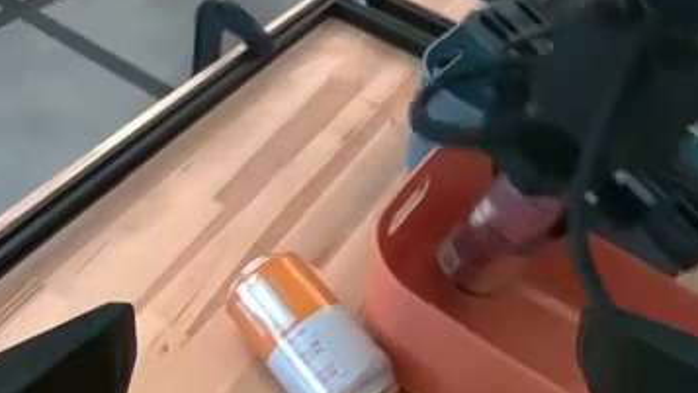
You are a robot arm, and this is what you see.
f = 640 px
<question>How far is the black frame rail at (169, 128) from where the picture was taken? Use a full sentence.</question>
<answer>Looking through the camera, the black frame rail at (169, 128) is about 22.4 inches away.</answer>
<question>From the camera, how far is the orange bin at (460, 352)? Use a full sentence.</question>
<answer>Measured from the camera, the orange bin at (460, 352) is 14.6 inches away.</answer>
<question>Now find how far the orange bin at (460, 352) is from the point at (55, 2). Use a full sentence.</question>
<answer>The vector from the point at (55, 2) to the orange bin at (460, 352) has a length of 83.9 inches.</answer>
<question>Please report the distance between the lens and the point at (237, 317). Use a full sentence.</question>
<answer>The z-distance from the camera to the point at (237, 317) is 16.9 inches.</answer>
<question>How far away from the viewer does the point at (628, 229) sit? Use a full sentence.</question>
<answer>In this image, the depth of the point at (628, 229) is roughly 13.1 inches.</answer>
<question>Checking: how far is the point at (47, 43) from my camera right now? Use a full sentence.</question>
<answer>The point at (47, 43) lies at roughly 76.0 inches from the camera.</answer>
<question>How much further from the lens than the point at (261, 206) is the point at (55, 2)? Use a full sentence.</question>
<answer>From the viewpoint, the point at (55, 2) is farther than the point at (261, 206) by approximately 60.4 inches.</answer>
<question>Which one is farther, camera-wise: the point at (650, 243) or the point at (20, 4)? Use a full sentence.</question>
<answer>Looking at the point at (650, 243) and the point at (20, 4), the one further back is the point at (20, 4).</answer>
